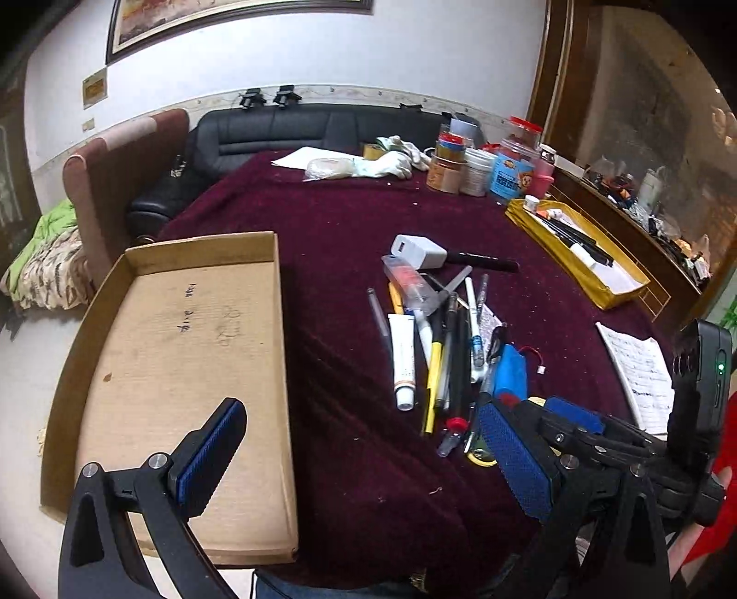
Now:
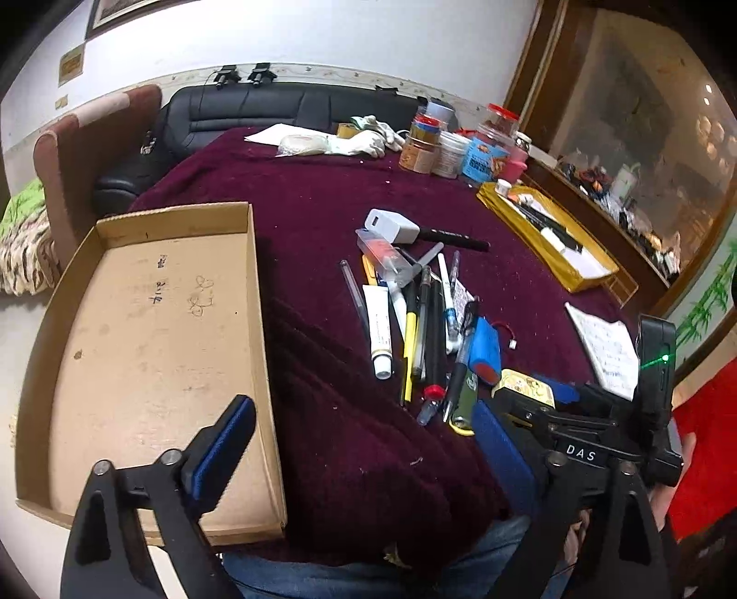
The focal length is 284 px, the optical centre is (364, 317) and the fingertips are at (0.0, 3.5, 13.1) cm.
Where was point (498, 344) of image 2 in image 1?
[525, 371]
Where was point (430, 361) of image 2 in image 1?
[454, 390]
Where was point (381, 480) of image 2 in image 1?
[398, 507]
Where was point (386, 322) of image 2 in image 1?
[410, 352]
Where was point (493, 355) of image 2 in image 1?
[519, 384]
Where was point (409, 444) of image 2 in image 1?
[428, 474]
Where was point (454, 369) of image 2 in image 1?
[478, 399]
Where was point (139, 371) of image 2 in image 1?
[168, 396]
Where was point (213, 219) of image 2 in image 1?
[240, 248]
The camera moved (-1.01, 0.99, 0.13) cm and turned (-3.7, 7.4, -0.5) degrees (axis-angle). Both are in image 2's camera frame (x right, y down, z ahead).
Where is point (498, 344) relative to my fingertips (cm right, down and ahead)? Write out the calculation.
Match in image 1: (525, 371)
Lens distortion: too large to triangulate
Depth by eye ≈ 25.4 cm
Right of the camera ≈ 13.1 cm
Down from the camera ≈ 2.6 cm
Offset = (right, down, depth) − fingertips = (13.1, 2.6, 25.4) − (0.0, 3.5, 13.1) = (13.1, -0.9, 12.3) cm
Between the fingers? no
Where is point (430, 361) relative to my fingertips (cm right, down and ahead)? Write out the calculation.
Match in image 1: (454, 390)
Lens distortion: too large to triangulate
Depth by eye ≈ 22.3 cm
Right of the camera ≈ 5.4 cm
Down from the camera ≈ 3.5 cm
Offset = (right, down, depth) − fingertips = (5.4, 3.5, 22.3) − (0.0, 3.5, 13.1) = (5.4, 0.0, 9.2) cm
Between the fingers? no
